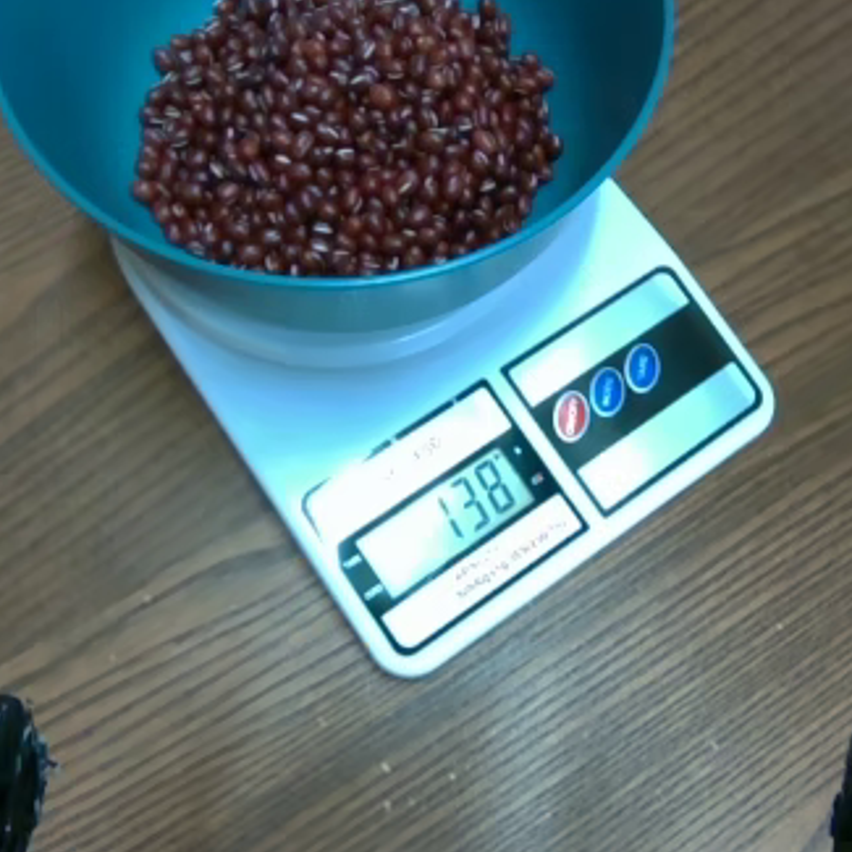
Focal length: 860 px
the display seen at <467, 507> forward distance from tips along the tool axis = 15 cm.
the bowl seen at <72, 27> horizontal side vs hand = Left.
axial distance tip to the bowl seen at <72, 27> = 18 cm.
forward reach from the fingertips to the scale seen at <462, 444> = 16 cm.
